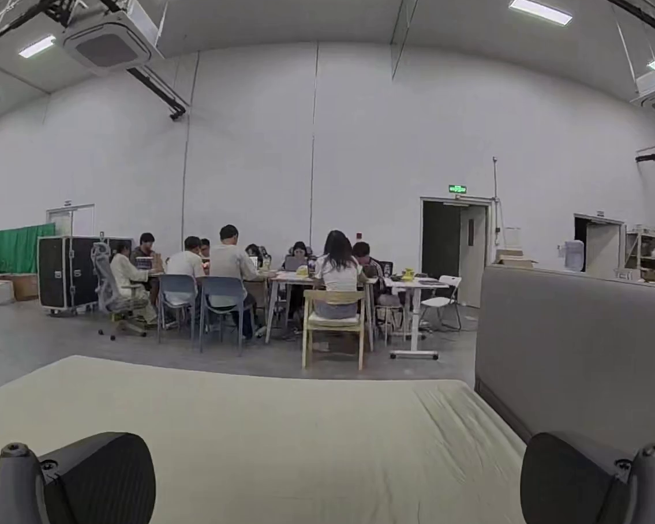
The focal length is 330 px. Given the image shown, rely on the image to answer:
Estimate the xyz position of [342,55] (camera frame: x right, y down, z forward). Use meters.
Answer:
(0.285, -4.319, 6.046)

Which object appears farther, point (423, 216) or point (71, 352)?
point (423, 216)

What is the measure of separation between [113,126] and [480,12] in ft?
26.224

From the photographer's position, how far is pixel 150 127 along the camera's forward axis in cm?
618.3

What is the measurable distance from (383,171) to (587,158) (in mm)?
5110

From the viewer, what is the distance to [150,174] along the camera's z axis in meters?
6.210

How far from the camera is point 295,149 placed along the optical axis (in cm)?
611.0

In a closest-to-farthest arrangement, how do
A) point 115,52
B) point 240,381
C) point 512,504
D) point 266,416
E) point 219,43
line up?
point 512,504 → point 266,416 → point 240,381 → point 115,52 → point 219,43

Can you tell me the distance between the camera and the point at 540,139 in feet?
19.614

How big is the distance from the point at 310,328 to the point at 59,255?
438.7 cm

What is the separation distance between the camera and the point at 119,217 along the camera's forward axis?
6.257 m

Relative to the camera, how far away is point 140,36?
263.5 centimetres

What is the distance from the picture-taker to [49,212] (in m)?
6.270

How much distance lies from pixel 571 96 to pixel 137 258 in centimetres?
960.2

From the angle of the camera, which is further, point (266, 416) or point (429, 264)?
point (429, 264)

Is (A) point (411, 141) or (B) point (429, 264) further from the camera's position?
(B) point (429, 264)

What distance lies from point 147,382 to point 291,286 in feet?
10.670

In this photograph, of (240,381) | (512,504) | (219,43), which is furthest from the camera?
(219,43)

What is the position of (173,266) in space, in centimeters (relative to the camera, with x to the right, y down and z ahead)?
(-171.5, 3.1, 343.3)

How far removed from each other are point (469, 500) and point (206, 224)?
6376 millimetres

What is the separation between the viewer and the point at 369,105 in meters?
6.057

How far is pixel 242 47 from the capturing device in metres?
6.088

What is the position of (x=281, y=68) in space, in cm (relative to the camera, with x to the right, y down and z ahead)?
(-97.0, -401.4, 608.2)
